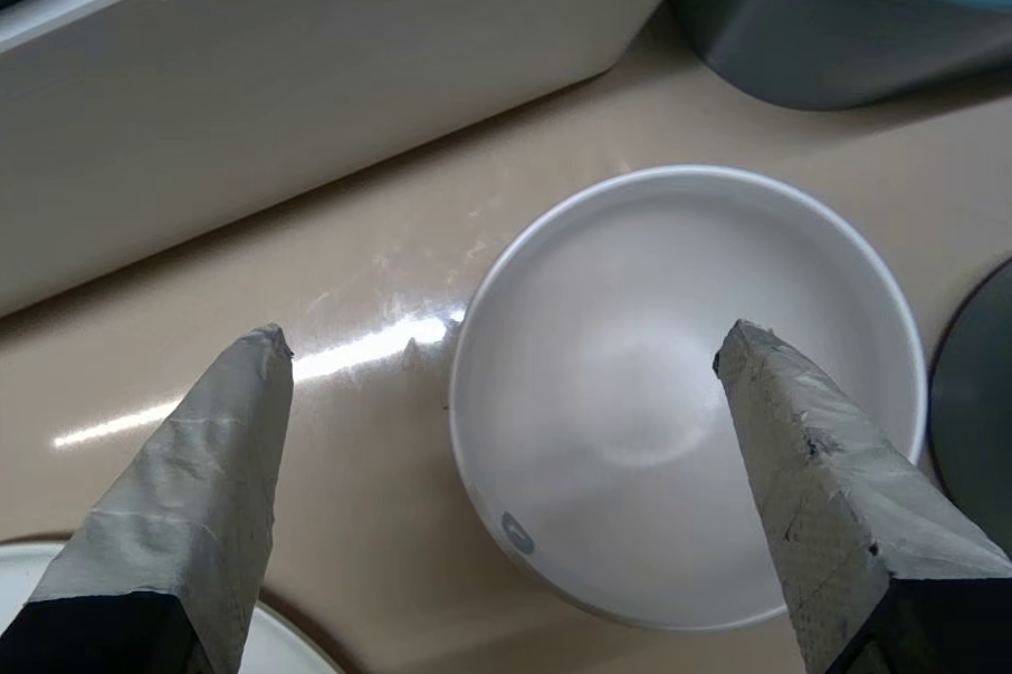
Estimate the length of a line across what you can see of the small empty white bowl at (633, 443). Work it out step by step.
Real size ≈ 11.3 cm
Opposite edges: (523, 568), (838, 215)
Size in pixels = √((838 − 523)² + (568 − 215)²) = 473 px
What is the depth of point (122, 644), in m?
0.071
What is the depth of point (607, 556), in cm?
20.8
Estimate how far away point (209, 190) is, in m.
0.190
